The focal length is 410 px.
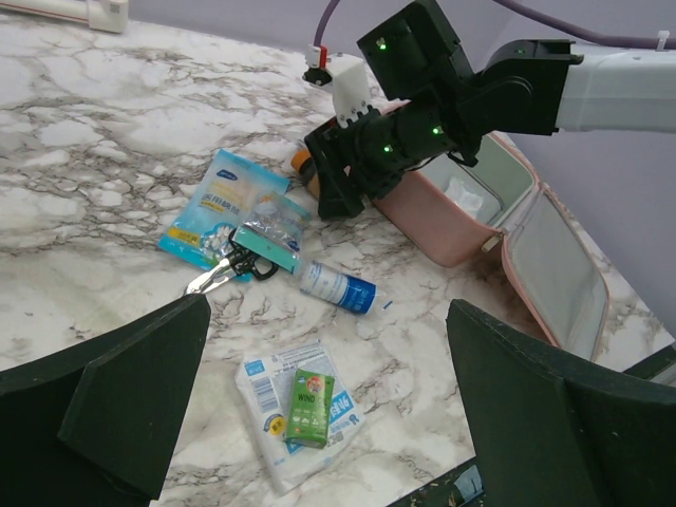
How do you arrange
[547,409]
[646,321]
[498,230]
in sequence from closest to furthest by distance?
[547,409] → [498,230] → [646,321]

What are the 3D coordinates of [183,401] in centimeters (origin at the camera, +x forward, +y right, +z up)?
(12.7, -4.9, -4.4)

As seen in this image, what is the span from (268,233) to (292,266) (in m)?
0.043

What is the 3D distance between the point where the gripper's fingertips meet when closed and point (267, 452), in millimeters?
231

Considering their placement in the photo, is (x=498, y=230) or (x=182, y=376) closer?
(x=182, y=376)

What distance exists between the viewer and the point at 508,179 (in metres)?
0.695

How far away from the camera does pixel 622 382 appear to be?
7.5cm

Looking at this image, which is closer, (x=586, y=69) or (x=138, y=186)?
(x=586, y=69)

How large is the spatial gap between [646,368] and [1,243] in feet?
2.709

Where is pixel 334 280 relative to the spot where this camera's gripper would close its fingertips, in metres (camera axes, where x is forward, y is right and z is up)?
(0.285, 0.000, -0.004)

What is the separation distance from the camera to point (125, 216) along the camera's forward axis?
1.352 feet

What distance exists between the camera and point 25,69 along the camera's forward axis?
1.544 ft

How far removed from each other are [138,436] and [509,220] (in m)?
0.538

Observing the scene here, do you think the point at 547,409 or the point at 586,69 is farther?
the point at 586,69

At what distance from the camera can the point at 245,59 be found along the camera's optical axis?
66.9 centimetres

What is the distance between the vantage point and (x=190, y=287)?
0.392 meters

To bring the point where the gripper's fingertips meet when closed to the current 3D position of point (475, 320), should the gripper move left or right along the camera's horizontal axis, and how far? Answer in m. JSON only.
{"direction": "right", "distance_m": 0.045}

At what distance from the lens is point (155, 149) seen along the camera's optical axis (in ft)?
1.574

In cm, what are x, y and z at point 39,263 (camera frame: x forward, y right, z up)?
(35.2, -25.9, -0.4)

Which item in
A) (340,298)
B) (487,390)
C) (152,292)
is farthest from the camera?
(340,298)

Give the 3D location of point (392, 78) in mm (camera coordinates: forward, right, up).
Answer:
(356, 45, 155)

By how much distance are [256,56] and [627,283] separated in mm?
780

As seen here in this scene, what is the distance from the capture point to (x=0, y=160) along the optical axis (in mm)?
393

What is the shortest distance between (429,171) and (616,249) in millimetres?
419

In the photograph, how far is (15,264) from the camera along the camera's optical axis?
0.344 meters

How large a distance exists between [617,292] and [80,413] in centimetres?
83.8

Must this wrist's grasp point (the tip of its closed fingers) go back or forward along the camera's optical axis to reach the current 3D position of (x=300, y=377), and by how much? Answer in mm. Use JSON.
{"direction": "forward", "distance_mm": 207}
